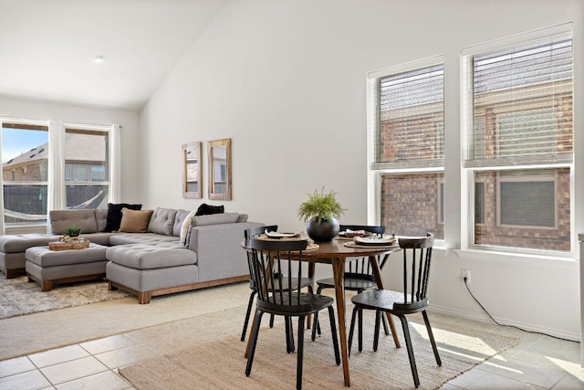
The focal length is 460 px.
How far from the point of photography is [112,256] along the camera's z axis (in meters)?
4.84

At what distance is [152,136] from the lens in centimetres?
823

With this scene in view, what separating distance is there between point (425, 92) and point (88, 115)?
6.17 metres

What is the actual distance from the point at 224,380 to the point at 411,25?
3.39m

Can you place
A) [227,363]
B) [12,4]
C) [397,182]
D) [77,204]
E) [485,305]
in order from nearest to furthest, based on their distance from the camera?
[227,363], [485,305], [397,182], [12,4], [77,204]

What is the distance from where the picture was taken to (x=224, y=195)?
650cm

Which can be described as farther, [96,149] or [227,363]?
[96,149]

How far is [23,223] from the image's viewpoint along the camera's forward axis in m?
7.39

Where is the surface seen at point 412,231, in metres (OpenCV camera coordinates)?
(1.16, 0.35, 4.37)

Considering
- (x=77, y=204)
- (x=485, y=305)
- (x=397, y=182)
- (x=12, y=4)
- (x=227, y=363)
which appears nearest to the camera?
(x=227, y=363)

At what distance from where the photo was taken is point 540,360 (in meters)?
2.92

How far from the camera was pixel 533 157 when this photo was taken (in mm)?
3475

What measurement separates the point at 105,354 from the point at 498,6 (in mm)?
3885

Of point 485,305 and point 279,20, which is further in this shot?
point 279,20

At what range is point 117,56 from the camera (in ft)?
22.3

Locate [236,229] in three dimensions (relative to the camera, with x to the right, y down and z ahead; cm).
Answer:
(-62, 39, 516)

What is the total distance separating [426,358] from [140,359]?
6.09 feet

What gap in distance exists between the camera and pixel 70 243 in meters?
5.20

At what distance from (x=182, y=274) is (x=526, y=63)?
3.65m

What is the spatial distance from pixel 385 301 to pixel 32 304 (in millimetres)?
3436

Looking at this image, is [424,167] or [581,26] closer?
[581,26]

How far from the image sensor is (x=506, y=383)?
2.59 meters

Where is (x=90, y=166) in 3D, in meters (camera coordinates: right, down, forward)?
(-3.60, -0.51, 8.17)
